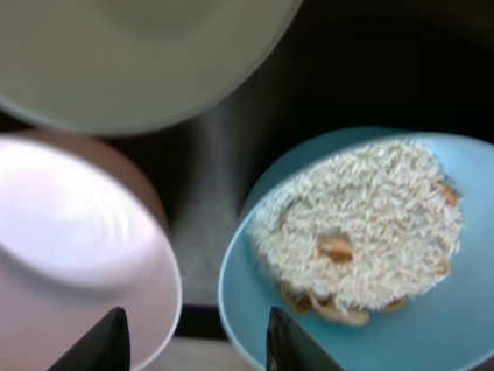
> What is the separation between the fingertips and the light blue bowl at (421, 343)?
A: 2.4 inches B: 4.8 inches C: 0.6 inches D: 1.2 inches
B
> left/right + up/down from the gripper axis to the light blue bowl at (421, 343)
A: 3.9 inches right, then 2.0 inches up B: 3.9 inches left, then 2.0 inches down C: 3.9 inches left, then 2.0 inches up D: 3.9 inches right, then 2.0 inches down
D
